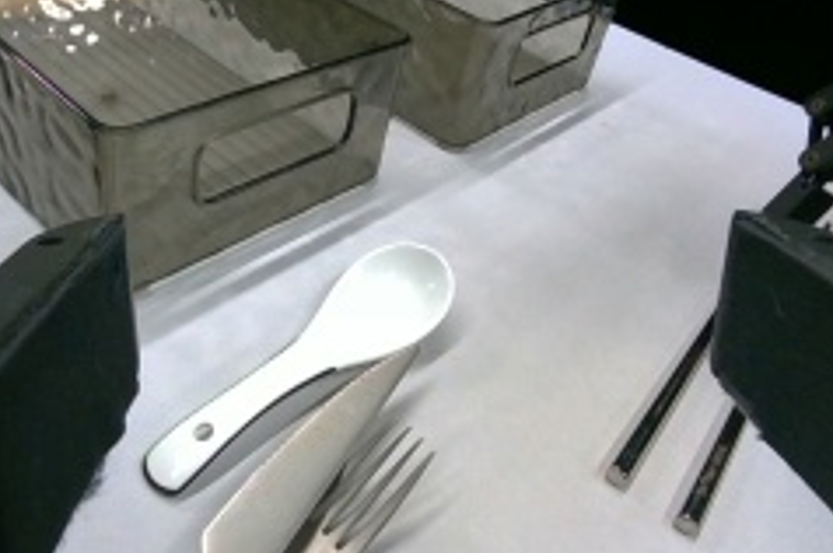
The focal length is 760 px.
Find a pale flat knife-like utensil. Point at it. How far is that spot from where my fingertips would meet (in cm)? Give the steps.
Where the fingertips would meet: pixel (432, 250), depth ≈ 11.4 cm
Pale flat knife-like utensil: pixel (281, 498), depth ≈ 22.0 cm
Ahead = object depth - fingertip depth = 22.0 - 11.4 = 10.6 cm
Right of the fingertips ≈ -3.4 cm
Down from the fingertips ≈ 7.9 cm
Straight-line distance = √(ahead² + right² + down²) = √(10.6² + (-3.4)² + 7.9²) = 13.7 cm
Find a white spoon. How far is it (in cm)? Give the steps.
Location: (362, 320)
Edge pixels: (144, 457), (445, 265)
Size in pixels = √((445 - 144)² + (457 - 265)²) = 357 px
Real size ≈ 13.0 cm
Distance from the camera = focal length · real size / size in pixels = 760 · 13.0 / 357 = 27.7 cm
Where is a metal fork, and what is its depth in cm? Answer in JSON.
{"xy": [362, 491], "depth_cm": 24.0}
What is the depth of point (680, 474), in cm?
26.6
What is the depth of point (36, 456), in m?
0.072
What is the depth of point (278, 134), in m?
0.391
